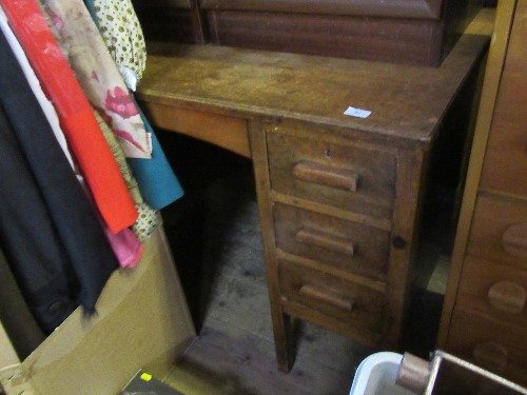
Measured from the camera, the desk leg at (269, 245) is 2.08 m away.
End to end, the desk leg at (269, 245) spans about 0.68 m.
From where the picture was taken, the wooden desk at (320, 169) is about 1.81 m away.
